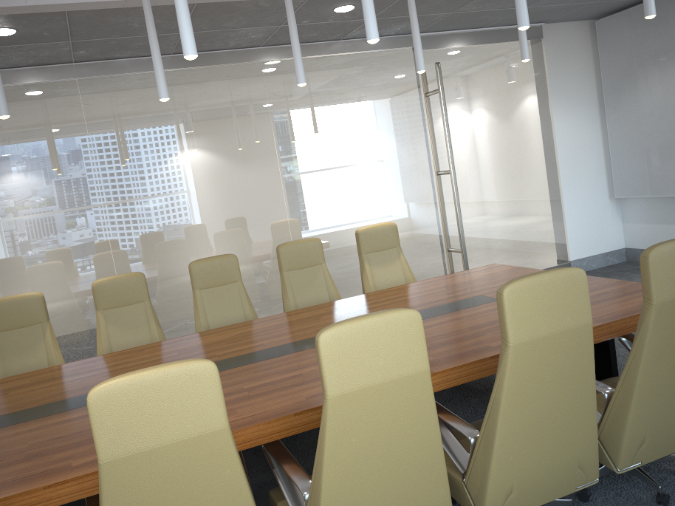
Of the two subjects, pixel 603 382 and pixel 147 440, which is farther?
pixel 603 382

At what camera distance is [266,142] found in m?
7.61

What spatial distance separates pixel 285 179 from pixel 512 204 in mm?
3221

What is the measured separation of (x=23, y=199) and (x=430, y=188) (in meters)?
4.71

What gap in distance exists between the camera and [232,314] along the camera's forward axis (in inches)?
225

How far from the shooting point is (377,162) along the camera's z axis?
26.6 feet

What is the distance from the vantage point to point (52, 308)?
22.7 feet

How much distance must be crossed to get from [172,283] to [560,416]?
5261mm

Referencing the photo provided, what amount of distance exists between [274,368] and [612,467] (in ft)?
6.14

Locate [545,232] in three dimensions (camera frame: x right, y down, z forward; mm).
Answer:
(2897, -288, 9084)

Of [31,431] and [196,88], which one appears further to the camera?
[196,88]

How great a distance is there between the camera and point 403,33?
8.02m

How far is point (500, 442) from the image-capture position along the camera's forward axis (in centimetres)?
284

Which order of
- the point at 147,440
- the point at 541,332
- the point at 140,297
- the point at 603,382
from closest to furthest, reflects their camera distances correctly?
1. the point at 147,440
2. the point at 541,332
3. the point at 603,382
4. the point at 140,297

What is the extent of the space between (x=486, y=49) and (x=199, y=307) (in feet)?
17.5

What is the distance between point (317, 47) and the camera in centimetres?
773

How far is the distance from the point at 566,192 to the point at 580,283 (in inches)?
268

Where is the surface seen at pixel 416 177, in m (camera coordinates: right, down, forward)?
(1.01, -0.96, 8.31)

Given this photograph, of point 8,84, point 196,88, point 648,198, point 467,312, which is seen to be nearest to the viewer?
point 467,312

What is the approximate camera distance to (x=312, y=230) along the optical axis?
25.8 feet

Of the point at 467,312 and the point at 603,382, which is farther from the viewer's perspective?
the point at 467,312

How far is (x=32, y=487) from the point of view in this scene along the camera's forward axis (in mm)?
2687

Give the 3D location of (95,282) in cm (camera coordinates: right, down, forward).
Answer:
(-198, 24, 541)
